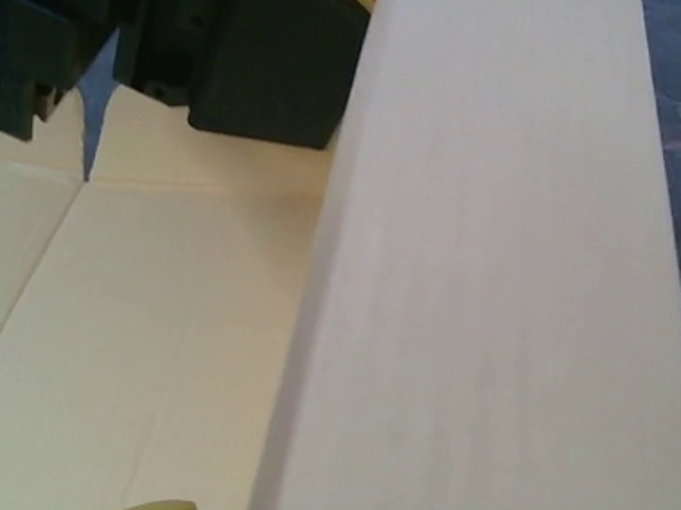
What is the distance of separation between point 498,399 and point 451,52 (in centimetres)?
4.9

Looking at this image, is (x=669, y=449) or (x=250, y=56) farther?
(x=250, y=56)

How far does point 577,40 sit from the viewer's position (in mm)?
94

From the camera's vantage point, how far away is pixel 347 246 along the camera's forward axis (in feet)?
0.239

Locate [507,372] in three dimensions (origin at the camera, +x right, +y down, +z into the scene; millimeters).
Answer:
(16, 11, 64)

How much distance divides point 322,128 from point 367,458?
11.8cm

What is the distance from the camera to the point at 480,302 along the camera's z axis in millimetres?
69

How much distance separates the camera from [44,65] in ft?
0.468

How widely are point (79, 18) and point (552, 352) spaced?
4.35 inches

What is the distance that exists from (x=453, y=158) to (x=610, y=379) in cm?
3.1

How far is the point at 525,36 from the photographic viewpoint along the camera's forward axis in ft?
0.306

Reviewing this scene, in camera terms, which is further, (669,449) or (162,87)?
(162,87)

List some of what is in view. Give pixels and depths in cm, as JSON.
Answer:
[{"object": "raised panel", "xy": [505, 295], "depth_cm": 6.9}]

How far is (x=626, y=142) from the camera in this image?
82mm

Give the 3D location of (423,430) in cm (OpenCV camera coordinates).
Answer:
(0.7, 1.5, 6.1)

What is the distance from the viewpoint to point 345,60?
0.152 meters

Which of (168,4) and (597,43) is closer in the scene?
(597,43)

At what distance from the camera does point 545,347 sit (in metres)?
0.066
